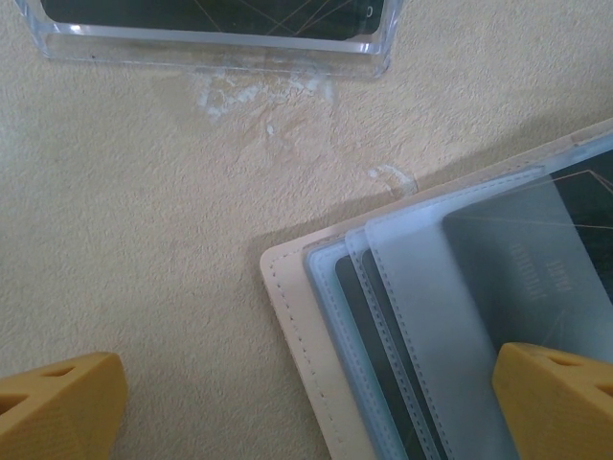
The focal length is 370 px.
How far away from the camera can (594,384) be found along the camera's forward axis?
0.226 ft

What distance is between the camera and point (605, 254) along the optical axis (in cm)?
10.5

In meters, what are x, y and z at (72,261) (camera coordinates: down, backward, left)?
(0.009, -0.103, 0.064)

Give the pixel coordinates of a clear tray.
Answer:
[288, 57]

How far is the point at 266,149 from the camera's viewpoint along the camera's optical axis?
0.112m

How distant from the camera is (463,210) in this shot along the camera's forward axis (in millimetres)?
104

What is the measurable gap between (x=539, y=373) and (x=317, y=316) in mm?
53

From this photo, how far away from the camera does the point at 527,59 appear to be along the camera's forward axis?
0.121m

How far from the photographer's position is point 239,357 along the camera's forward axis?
10.2 centimetres

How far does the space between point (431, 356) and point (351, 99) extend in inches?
3.07

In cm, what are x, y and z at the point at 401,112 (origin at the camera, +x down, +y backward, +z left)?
(-3.6, -11.6, -3.1)

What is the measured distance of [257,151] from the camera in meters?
0.111

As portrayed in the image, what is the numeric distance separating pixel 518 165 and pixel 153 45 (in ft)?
0.382

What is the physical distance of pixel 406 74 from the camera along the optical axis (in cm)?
11.8

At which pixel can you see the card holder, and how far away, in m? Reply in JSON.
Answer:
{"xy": [402, 288], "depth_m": 0.096}

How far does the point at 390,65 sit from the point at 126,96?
8.2cm
